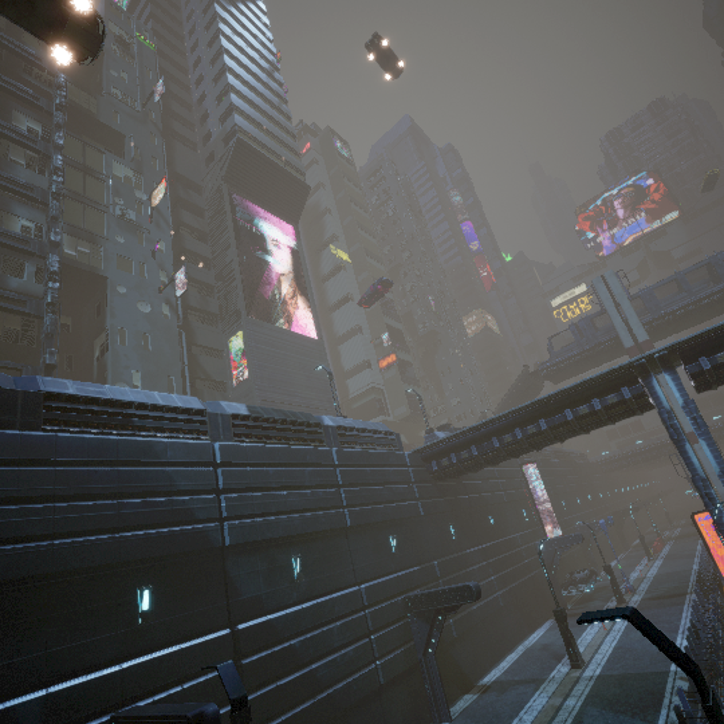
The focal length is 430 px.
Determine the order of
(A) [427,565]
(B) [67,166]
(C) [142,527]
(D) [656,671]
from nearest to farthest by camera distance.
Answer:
(C) [142,527]
(D) [656,671]
(A) [427,565]
(B) [67,166]

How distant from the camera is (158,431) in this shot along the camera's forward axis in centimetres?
1459

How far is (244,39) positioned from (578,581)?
6539 cm

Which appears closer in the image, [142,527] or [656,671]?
[142,527]

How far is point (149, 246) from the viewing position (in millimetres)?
33943

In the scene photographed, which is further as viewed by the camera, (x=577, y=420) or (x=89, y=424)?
(x=577, y=420)

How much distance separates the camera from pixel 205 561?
13.3 m

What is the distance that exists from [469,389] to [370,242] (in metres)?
31.5

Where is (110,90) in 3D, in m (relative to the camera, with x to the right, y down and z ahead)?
(-20.99, -22.62, 38.64)

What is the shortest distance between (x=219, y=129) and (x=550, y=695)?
51.0 metres

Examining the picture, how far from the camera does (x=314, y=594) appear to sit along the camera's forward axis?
15634mm

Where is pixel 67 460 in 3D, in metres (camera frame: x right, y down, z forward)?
(-7.87, 2.69, 11.75)

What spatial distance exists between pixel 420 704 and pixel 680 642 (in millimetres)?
12242

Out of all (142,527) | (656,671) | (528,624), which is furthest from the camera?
(528,624)

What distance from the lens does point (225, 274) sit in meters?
38.6

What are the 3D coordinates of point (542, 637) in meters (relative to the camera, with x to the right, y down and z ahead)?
(11.06, 16.89, 24.71)

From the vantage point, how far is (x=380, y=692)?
51.7ft

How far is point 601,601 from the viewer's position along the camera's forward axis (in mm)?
29675

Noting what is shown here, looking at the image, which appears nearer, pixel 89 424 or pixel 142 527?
pixel 142 527

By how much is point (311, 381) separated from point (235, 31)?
42.5m

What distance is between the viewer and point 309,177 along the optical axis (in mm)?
81452

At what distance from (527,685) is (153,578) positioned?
16.9 meters

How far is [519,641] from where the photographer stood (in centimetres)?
2472
